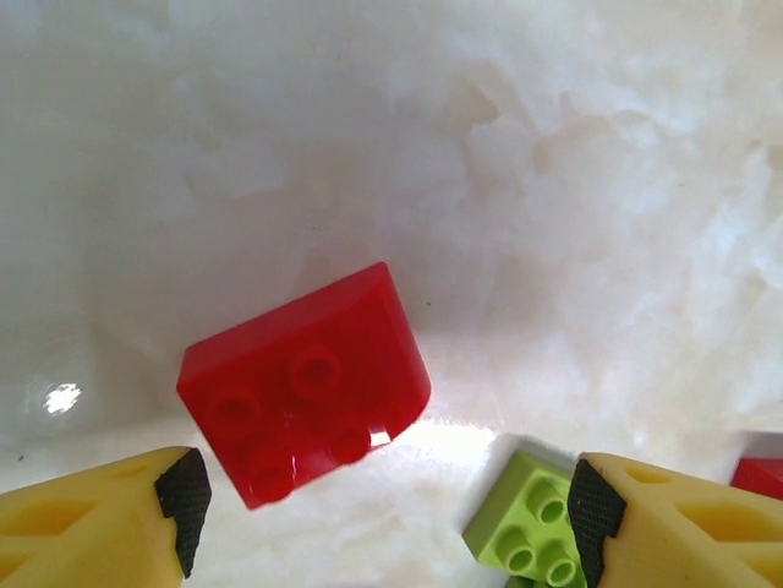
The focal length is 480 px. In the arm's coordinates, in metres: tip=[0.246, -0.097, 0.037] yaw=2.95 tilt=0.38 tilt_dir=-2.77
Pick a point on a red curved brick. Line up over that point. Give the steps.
Red curved brick: at (305, 385)
Going straight down, the gripper lands at: (381, 462)
Gap right in the image ≈ -0.015 m
Gap up in the image ≈ 0.020 m
Image right, in the arm's axes = (cos(yaw), sin(yaw)) = (cos(2.95), sin(2.95)) = (-0.982, 0.190)
Image up, in the arm's axes = (-sin(yaw), cos(yaw)) = (-0.190, -0.982)
Move = gap right × image right + gap up × image up = -0.015 × (-0.982, 0.190) + 0.020 × (-0.190, -0.982) = (0.011, -0.022) m
Target = tip + move = (0.246, -0.097) + (0.011, -0.022) = (0.257, -0.119) m
Length of the move = √(0.011² + (-0.022)²) = 0.025 m
Lined up before moving (within 0.02 m)? 0.025 ≥ 0.02, so no
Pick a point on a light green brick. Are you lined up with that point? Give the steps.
Light green brick: at (529, 540)
Going straight down, the gripper lands at: (381, 462)
Gap right in the image ≈ 0.047 m
Gap up in the image ≈ -0.042 m
Image right, in the arm's axes = (cos(yaw), sin(yaw)) = (cos(2.95), sin(2.95)) = (-0.982, 0.190)
Image up, in the arm's axes = (-sin(yaw), cos(yaw)) = (-0.190, -0.982)
Move = gap right × image right + gap up × image up = 0.047 × (-0.982, 0.190) + (-0.042) × (-0.190, -0.982) = (-0.038, 0.050) m
Target = tip + move = (0.246, -0.097) + (-0.038, 0.050) = (0.208, -0.047) m
Length of the move = √((-0.038)² + 0.050²) = 0.063 m
Lined up (within 0.02 m)? 0.063 ≥ 0.02, so no
